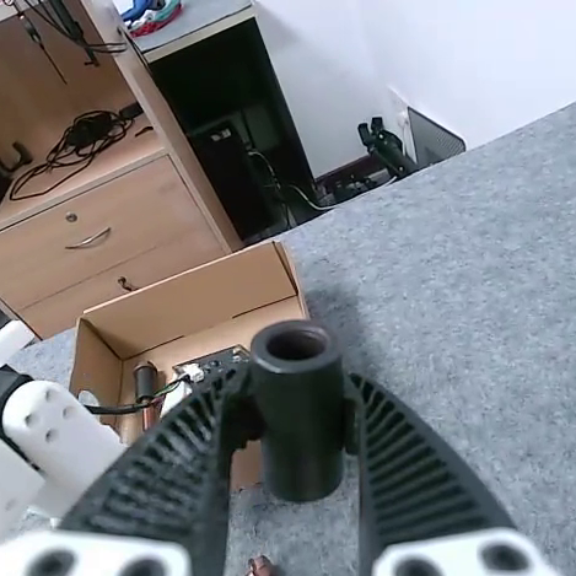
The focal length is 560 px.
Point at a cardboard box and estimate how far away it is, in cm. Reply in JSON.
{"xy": [209, 307], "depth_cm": 50.8}
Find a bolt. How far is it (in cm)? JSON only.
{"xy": [263, 568], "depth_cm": 33.9}
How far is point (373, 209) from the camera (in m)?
0.574
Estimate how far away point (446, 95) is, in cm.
112.8
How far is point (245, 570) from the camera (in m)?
0.352
